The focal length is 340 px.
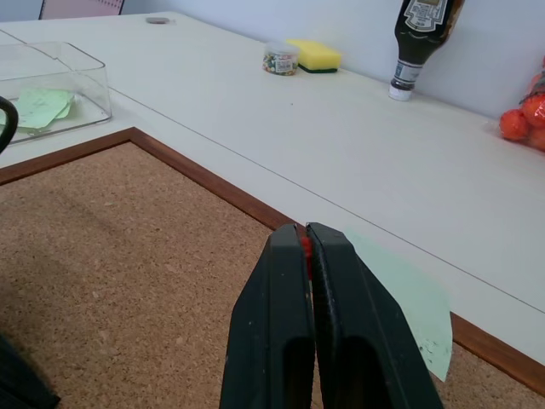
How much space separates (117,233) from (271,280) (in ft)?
0.564

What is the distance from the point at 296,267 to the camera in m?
0.071

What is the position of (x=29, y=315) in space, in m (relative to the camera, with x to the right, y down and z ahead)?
(-0.114, 0.054, 0.162)

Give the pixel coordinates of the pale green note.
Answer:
[401, 298]

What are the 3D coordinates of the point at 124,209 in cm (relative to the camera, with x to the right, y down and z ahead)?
(-9.6, 0.3, 23.0)

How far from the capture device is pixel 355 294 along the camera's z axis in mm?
66

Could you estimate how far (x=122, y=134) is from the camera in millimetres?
307

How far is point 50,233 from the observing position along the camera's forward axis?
0.205m

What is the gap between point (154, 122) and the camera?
1.182 feet

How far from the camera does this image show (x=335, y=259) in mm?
75

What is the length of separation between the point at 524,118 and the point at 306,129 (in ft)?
0.993

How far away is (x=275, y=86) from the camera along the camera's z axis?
0.503 meters

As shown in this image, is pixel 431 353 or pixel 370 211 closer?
pixel 431 353

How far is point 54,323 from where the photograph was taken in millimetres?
160

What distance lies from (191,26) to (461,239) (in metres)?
0.714

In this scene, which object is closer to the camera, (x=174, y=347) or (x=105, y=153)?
(x=174, y=347)

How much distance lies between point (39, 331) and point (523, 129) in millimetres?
557

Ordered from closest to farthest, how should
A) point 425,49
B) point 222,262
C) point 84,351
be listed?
point 84,351
point 222,262
point 425,49
